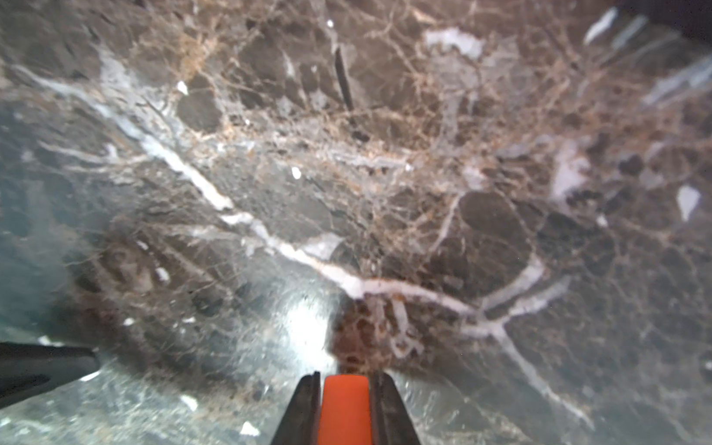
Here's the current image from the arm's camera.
the surface at x=16, y=160 distance from lens:
11.1 cm
the surface at x=686, y=117 distance from lens:
8.1 cm
the surface at x=672, y=352 distance from lens:
9.3 cm
the surface at x=408, y=82 distance from lens:
8.8 cm
